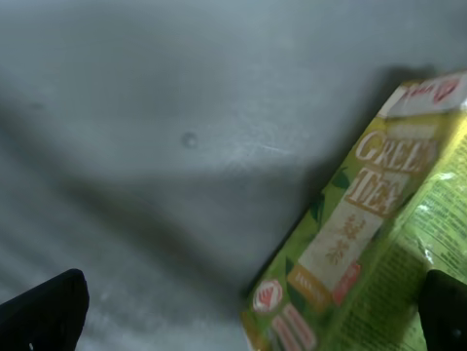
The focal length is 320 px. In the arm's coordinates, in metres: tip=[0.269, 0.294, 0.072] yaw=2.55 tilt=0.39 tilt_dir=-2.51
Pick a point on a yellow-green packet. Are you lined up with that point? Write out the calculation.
Yellow-green packet: pixel (414, 208)
Going straight down, the gripper lands at: (230, 240)
Error right in the image: about 0.053 m
Error up in the image: about 0.023 m
Image right, in the arm's axes = (cos(yaw), sin(yaw)) = (cos(2.55), sin(2.55)) = (-0.830, 0.558)
Image up, in the arm's axes = (-sin(yaw), cos(yaw)) = (-0.558, -0.830)
Move = error right * image right + error up * image up = 0.053 * (-0.830, 0.558) + 0.023 * (-0.558, -0.830) = (-0.057, 0.010) m
Target = tip + move = (0.269, 0.294) + (-0.057, 0.010) = (0.212, 0.304) m
Length of the move = sqrt((-0.057)^2 + 0.010^2) = 0.058 m
Lined up (within 0.02 m)? 0.058 >= 0.02, so no
